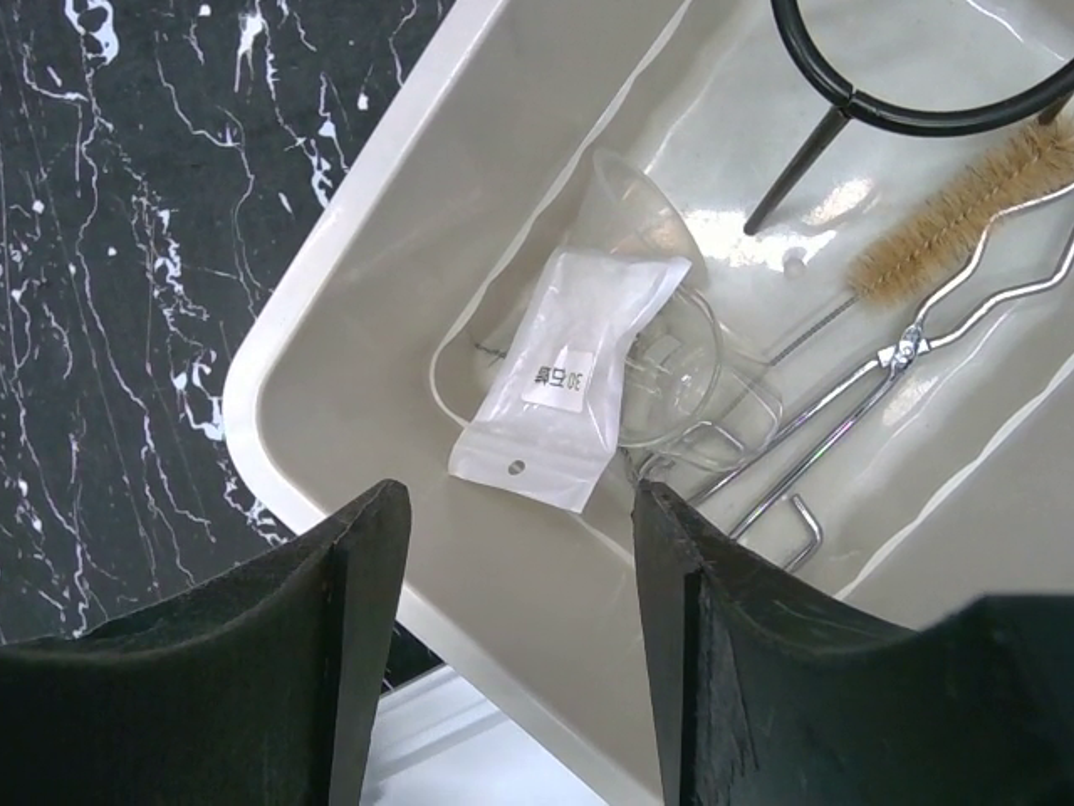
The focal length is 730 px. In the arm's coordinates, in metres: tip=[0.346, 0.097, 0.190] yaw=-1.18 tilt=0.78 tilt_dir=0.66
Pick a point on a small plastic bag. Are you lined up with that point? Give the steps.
Small plastic bag: at (536, 445)
Going straight down, the gripper lands at: (593, 434)
Offset right in the image ≈ -0.019 m
Offset up in the image ≈ -0.004 m
Image right, in the arm's axes = (cos(yaw), sin(yaw)) = (cos(-1.18), sin(-1.18)) = (0.381, -0.925)
Image up, in the arm's axes = (-sin(yaw), cos(yaw)) = (0.925, 0.381)
Move = offset right · image right + offset up · image up = -0.019 · (0.381, -0.925) + (-0.004) · (0.925, 0.381) = (-0.011, 0.016) m
Goal = tip + move = (0.346, 0.097) + (-0.011, 0.016) = (0.335, 0.113) m
Length of the move = √((-0.011)² + 0.016²) = 0.019 m
Lined up (within 0.02 m)? 0.019 < 0.02, so yes
